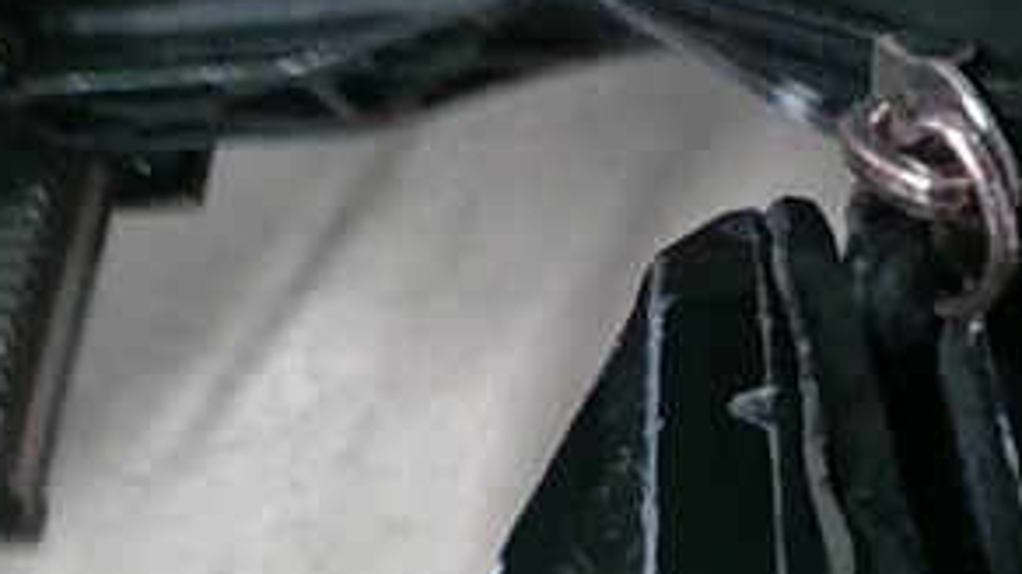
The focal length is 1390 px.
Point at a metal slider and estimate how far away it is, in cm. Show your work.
Location: (925, 145)
Edge pixels: (876, 44), (996, 300)
Size in pixels = sqrt((996 - 876)**2 + (300 - 44)**2) = 283 px
Physical size ~ 1.6 cm
Distance = focal length * physical size / size in pixels = 1390 * 1.6 / 283 = 7.9 cm
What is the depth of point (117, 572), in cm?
21.2
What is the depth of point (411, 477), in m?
0.194
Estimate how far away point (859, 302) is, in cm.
7.6
